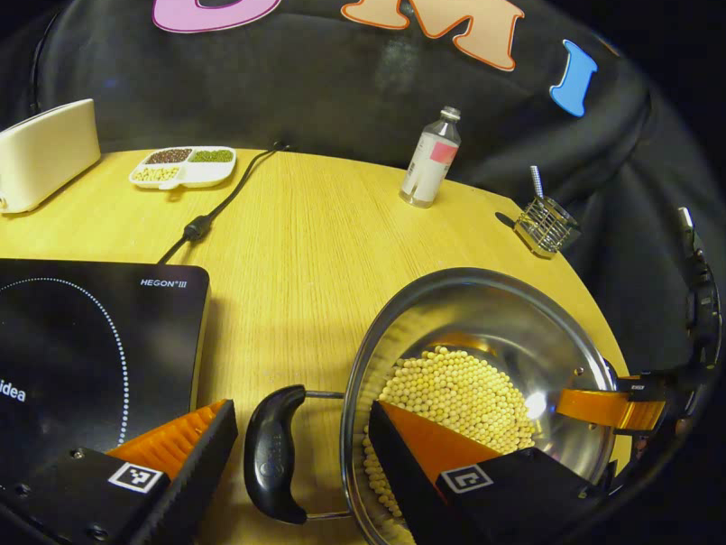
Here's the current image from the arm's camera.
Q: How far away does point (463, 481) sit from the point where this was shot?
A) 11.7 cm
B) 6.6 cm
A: B)
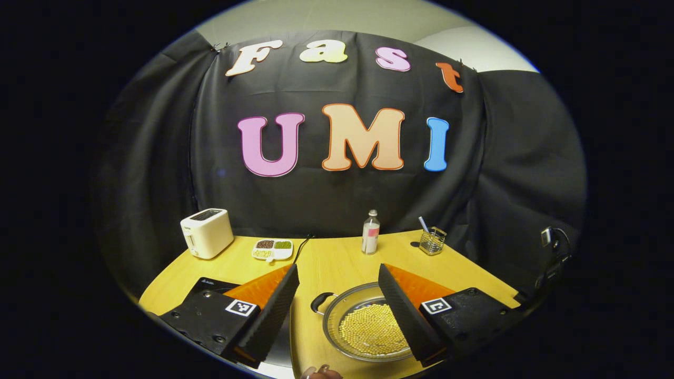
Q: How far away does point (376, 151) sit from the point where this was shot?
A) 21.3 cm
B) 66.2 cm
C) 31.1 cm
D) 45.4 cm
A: B)
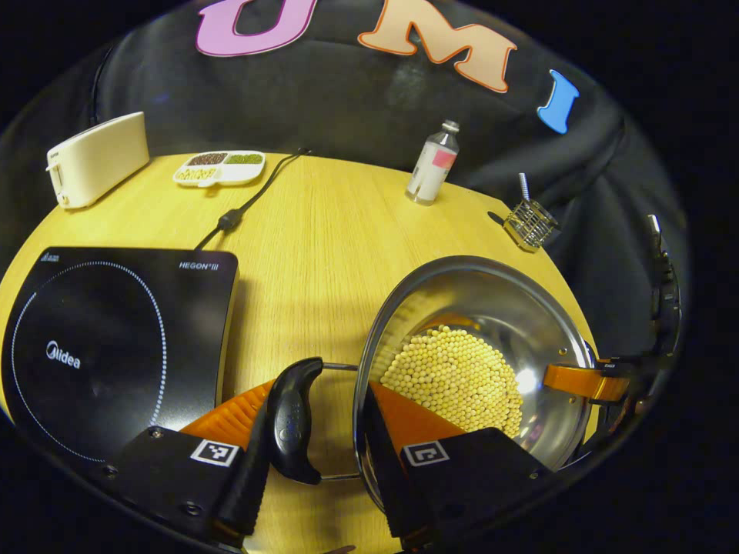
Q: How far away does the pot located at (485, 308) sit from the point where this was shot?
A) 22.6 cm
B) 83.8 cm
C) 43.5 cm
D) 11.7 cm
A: A)
